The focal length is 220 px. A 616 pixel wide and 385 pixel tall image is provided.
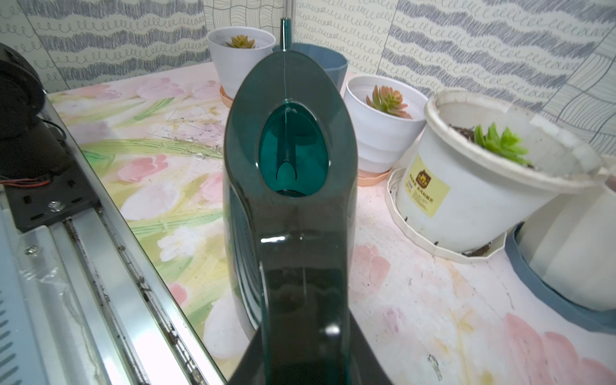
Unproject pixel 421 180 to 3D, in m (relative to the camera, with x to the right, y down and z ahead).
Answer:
(0.144, -0.009, 0.267)

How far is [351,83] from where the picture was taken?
328 mm

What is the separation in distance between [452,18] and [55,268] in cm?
83.4

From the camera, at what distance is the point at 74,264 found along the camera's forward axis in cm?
22.6

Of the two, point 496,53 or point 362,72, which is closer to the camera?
point 496,53

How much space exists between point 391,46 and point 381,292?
0.668 metres

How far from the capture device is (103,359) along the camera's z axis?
0.587 feet

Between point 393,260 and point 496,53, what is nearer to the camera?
point 393,260

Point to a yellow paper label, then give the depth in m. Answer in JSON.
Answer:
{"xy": [423, 186], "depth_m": 0.264}

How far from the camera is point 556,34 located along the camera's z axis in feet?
1.439

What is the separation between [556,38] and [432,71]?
0.230 metres

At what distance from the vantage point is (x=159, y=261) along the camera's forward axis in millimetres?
240

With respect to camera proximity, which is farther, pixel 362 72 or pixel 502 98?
pixel 362 72

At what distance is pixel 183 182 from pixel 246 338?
0.725 ft

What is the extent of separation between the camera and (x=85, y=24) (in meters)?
0.458

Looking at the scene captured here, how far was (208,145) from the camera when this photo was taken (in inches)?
15.12

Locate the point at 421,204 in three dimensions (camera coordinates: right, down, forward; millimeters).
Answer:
(148, 19, 272)

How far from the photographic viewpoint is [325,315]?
6.2 centimetres
